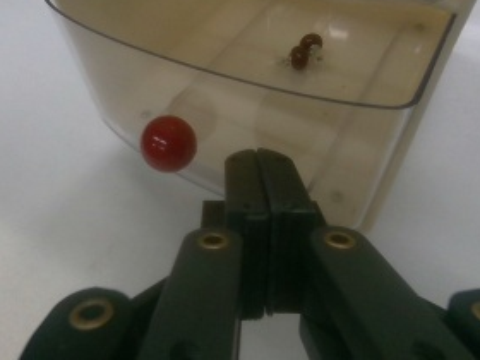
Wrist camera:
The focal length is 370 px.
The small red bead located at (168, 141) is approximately 1.6 centimetres in width.
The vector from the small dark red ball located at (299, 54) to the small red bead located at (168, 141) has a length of 10.7 centimetres.
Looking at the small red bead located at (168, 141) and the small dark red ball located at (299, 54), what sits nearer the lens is the small red bead.
